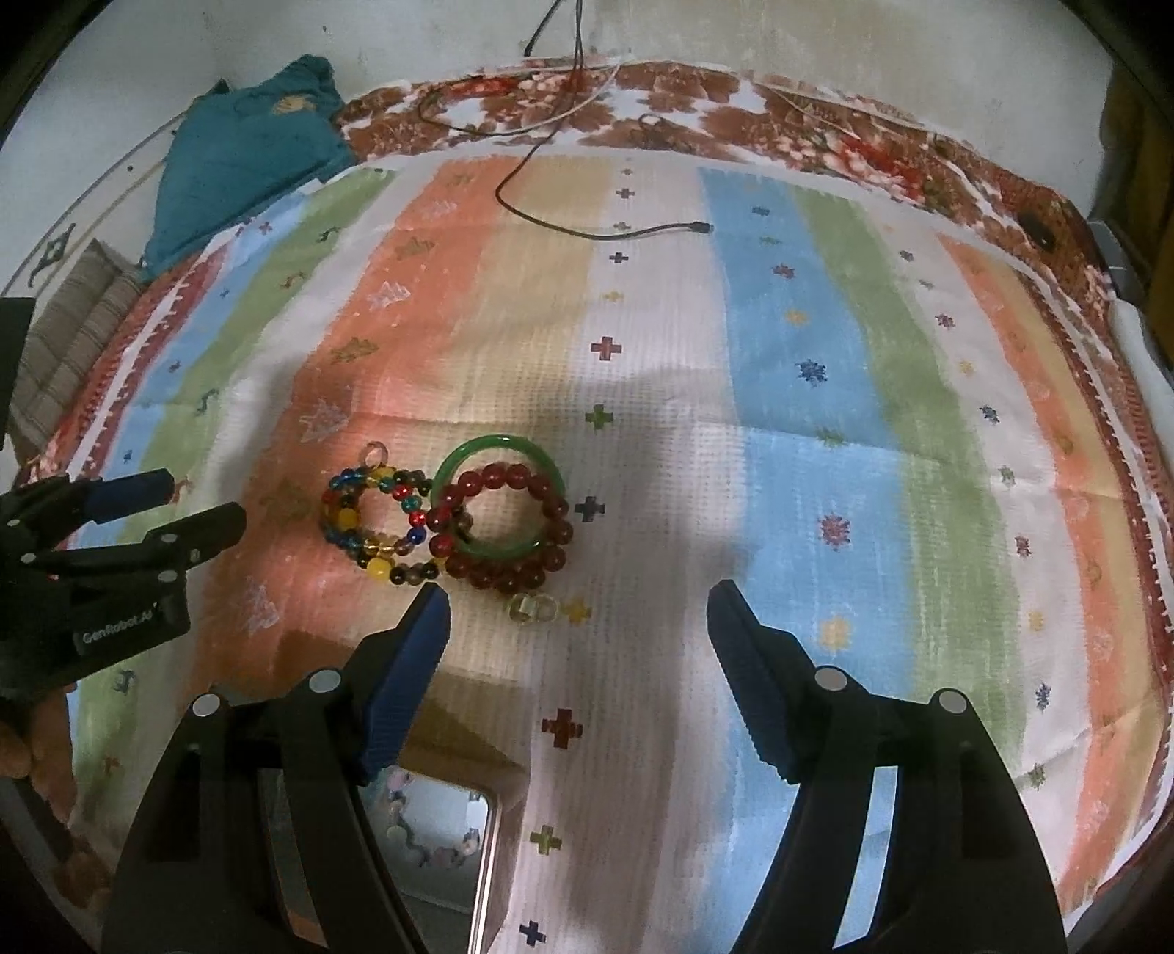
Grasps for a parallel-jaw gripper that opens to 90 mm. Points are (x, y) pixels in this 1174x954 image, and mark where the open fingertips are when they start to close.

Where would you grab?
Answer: [[481, 459], [495, 515]]

